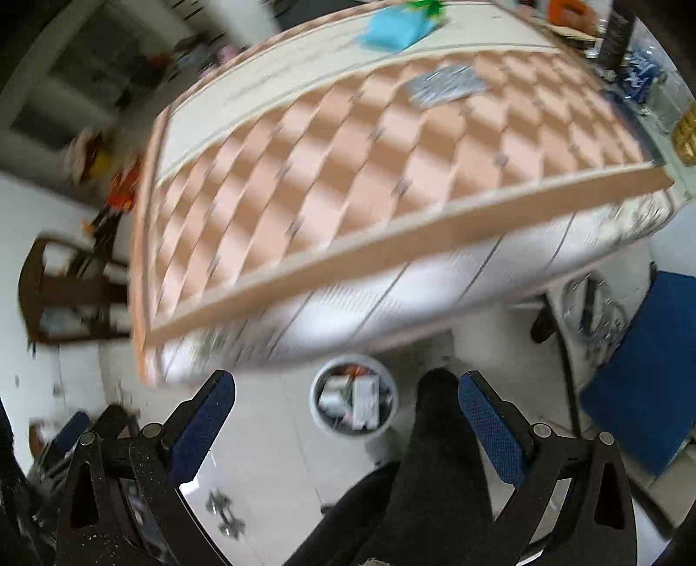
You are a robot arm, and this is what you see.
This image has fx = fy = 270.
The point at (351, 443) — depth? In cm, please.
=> 94.1 cm
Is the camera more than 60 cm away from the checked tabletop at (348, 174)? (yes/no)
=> no
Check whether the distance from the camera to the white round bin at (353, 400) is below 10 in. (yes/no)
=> no
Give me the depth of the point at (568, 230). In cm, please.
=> 19.7 cm
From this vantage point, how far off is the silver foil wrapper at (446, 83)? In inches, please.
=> 9.8 in
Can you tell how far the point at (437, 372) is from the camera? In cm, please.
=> 85.0 cm
